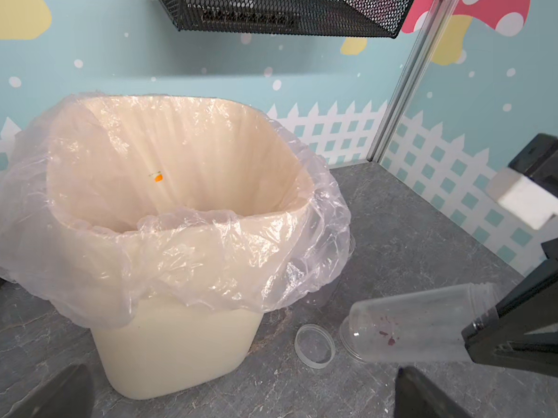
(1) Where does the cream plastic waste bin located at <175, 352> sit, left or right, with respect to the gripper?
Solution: Left.
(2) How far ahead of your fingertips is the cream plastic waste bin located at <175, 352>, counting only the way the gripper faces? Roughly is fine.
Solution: 14 centimeters.
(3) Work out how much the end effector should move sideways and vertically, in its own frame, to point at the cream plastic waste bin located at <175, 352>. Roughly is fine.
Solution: 6 centimeters to the left and 15 centimeters down.
